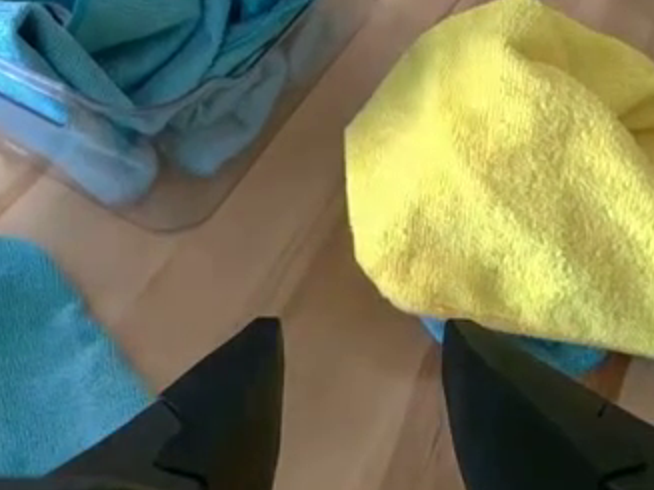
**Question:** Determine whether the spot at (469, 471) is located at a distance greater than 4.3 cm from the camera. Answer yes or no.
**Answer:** Yes

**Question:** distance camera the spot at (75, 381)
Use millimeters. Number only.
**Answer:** 280

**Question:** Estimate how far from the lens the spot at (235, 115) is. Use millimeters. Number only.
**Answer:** 342

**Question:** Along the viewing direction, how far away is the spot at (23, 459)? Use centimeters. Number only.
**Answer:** 25.5

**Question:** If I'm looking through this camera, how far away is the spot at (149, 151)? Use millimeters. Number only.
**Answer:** 321

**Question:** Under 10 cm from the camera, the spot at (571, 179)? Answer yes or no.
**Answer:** No

